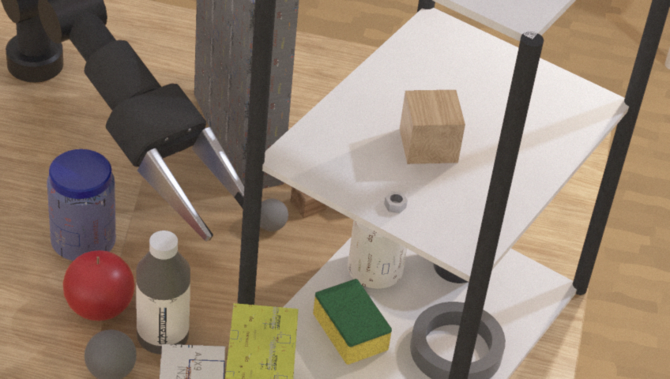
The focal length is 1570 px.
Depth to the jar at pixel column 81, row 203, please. 5.8 ft
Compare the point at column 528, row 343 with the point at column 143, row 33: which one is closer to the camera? The point at column 528, row 343
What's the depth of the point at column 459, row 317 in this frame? 5.9 ft
